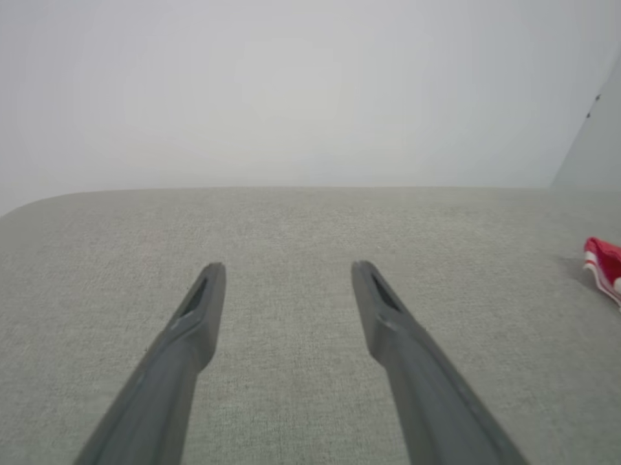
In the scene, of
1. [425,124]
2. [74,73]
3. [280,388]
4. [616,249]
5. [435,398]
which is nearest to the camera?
[435,398]

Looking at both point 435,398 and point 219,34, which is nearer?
point 435,398

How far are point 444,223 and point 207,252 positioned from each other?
26.4 cm

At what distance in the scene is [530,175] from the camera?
74.2 centimetres

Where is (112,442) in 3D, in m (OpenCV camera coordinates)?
(-0.033, 0.035, 0.050)

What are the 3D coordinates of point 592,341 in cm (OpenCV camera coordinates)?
(21.3, 8.3, 24.5)

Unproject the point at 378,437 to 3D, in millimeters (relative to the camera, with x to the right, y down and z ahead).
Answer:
(39, 116, 183)

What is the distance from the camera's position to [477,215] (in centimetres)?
39.4

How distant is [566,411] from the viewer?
20.3 centimetres

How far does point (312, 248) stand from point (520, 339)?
0.18 meters

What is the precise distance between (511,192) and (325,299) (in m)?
0.36

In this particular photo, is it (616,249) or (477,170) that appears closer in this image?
(616,249)

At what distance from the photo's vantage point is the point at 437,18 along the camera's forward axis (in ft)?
1.72

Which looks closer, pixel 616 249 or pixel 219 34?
pixel 616 249

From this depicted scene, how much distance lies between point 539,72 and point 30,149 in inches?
37.67

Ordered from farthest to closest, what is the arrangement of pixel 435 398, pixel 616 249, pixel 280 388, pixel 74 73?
pixel 74 73 > pixel 616 249 > pixel 280 388 > pixel 435 398

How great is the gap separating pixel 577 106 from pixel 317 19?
57.8 centimetres

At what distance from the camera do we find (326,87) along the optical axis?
553 millimetres

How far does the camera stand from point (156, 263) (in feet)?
0.95

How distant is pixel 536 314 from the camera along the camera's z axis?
0.26 m

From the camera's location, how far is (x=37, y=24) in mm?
419

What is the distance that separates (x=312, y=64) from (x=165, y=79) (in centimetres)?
24.6

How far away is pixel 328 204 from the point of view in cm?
40.0
